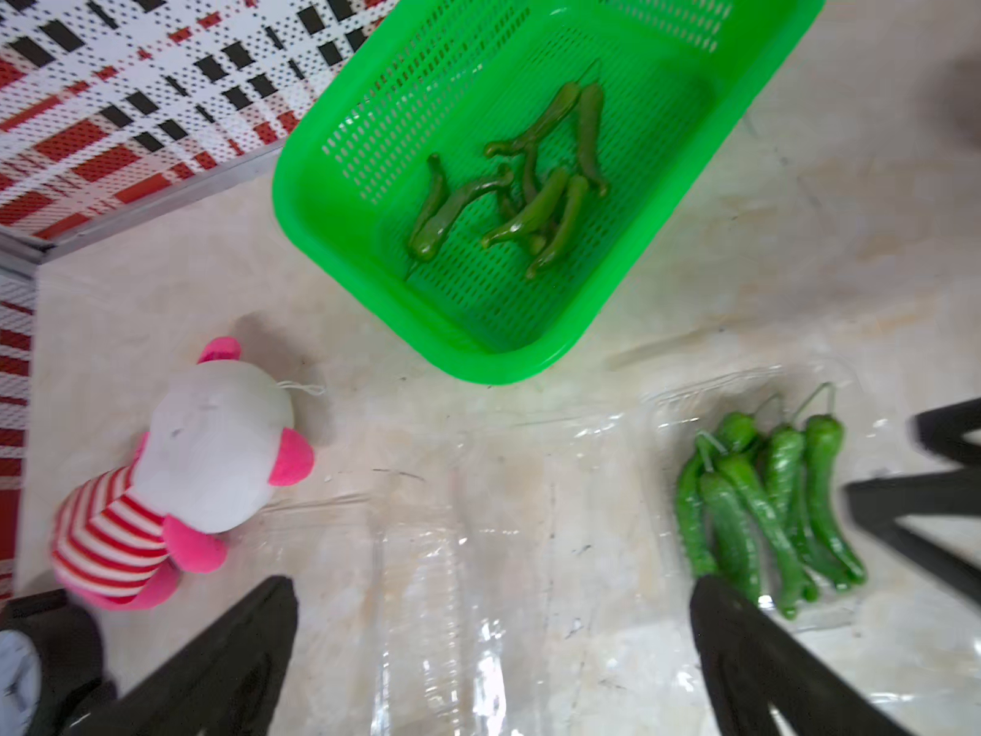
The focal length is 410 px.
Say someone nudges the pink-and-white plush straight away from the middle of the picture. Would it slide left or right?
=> left
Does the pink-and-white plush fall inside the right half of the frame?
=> no
